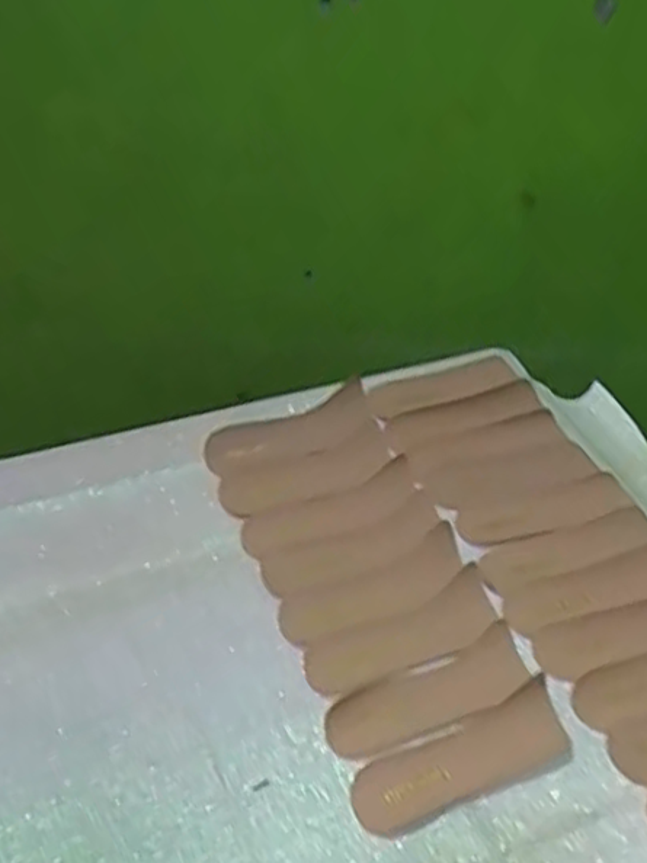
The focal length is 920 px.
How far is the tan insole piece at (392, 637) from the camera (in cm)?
64.9
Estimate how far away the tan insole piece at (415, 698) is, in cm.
61.0
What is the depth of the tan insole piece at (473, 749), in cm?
58.2
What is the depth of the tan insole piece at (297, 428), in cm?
78.8
